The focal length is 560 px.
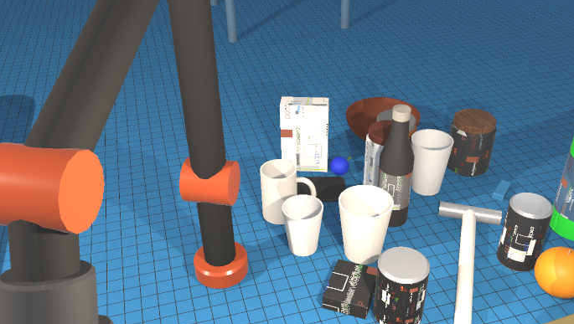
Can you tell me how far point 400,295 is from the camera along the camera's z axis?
779mm

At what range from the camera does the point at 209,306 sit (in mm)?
881

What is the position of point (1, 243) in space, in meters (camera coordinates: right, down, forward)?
(-0.514, 0.146, 1.019)

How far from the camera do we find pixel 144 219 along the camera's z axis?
1063mm

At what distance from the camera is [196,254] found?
928 millimetres

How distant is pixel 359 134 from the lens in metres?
1.225

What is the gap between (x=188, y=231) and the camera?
103.1 centimetres

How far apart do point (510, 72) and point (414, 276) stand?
0.998m

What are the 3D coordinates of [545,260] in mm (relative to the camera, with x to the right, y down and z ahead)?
(400, 153, 854)

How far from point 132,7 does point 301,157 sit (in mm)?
675

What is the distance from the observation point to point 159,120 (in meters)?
1.378

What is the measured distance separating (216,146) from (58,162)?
370 millimetres

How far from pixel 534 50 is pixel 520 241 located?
3.273 feet

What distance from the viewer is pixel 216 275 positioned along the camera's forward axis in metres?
0.891

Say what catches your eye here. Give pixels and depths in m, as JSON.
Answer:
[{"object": "bottle", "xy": [397, 165], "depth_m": 0.948}, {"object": "box", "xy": [305, 132], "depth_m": 1.128}, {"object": "hammer", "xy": [466, 267], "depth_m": 0.898}, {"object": "cup", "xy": [362, 229], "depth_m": 0.891}]
